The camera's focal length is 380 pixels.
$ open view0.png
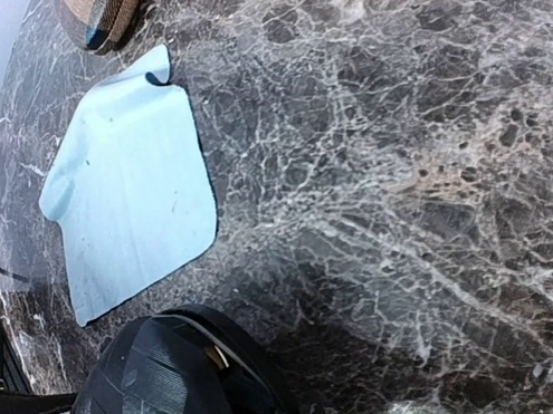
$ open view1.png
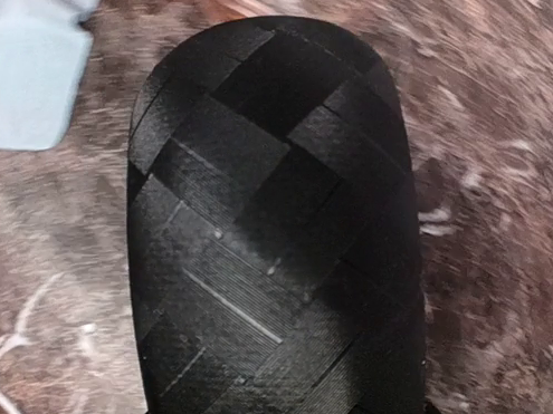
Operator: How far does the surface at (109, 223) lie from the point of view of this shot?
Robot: 17.7 cm
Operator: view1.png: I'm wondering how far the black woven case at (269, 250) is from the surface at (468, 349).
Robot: 16.3 cm
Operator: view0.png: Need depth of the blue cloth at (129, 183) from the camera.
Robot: 17.3 cm
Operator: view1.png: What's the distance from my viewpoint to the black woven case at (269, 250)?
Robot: 6.5 cm
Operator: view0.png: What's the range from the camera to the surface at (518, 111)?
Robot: 7.8 cm
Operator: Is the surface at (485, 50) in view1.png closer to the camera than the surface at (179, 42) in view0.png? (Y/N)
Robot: N
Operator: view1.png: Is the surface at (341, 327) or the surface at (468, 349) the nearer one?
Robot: The surface at (341, 327)
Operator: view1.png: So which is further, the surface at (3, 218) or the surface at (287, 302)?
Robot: The surface at (3, 218)
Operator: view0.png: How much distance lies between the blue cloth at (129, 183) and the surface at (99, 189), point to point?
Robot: 3.4 cm
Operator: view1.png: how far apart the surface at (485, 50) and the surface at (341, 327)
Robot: 21.7 cm
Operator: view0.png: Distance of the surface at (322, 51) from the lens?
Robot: 11.5 cm
